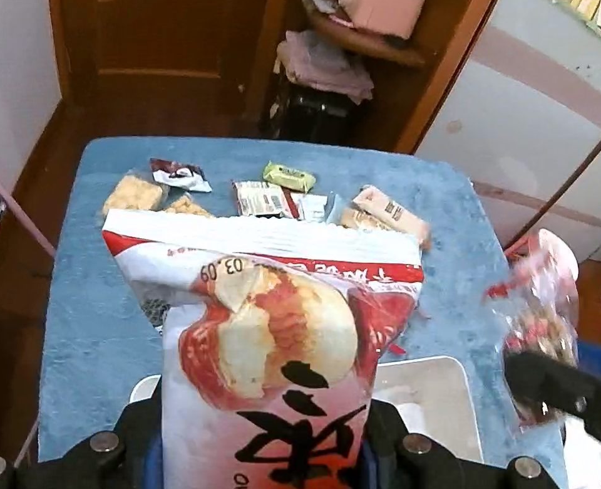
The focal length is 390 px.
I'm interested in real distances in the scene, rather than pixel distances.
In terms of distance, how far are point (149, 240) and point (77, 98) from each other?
5.964ft

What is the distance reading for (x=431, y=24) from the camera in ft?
2.839

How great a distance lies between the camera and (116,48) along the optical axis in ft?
4.321

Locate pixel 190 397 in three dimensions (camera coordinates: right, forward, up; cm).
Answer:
(-2.2, 7.3, -3.2)

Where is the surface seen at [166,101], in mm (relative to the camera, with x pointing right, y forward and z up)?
(-583, 1577, 655)

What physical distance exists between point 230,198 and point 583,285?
6.929 ft

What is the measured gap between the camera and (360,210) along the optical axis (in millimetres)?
549

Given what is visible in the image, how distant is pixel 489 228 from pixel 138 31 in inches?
56.30

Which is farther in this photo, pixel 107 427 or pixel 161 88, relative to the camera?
pixel 161 88

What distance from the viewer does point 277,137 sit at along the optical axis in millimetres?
1384

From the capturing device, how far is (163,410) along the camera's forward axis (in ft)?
0.242

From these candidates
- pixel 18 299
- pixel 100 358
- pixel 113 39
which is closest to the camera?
pixel 100 358

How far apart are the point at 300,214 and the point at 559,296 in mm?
389

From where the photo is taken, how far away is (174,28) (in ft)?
4.276

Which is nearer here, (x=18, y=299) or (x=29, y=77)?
(x=18, y=299)

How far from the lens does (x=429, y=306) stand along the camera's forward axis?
19.53 inches

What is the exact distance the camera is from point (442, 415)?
1.215 ft

